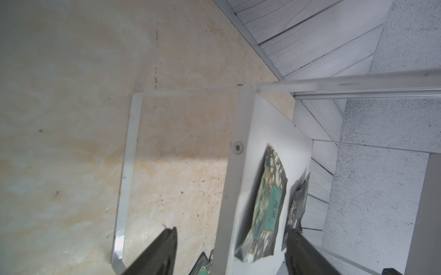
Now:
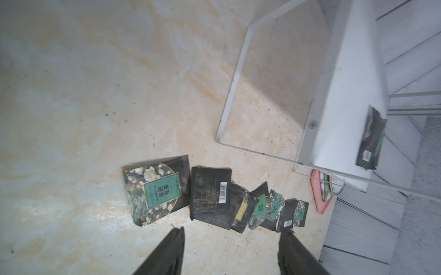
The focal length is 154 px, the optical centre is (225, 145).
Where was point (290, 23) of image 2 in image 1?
[183, 69]
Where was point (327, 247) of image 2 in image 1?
hidden
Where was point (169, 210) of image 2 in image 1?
out of view
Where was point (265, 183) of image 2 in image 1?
[201, 255]
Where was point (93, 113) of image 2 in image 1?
out of view
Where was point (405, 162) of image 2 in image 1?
[331, 144]
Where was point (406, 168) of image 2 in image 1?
[332, 149]
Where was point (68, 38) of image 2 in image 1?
out of view
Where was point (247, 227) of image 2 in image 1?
out of view
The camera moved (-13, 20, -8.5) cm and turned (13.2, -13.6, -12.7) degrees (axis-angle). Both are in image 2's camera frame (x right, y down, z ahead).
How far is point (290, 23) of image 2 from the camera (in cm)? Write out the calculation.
In image 1: (183, 69)
Lens distortion: small, but non-square pixels can throw off triangulation
Depth ≈ 34.3 cm
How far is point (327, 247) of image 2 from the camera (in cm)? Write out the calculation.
In image 1: hidden, so can't triangulate
Depth ≈ 71.5 cm
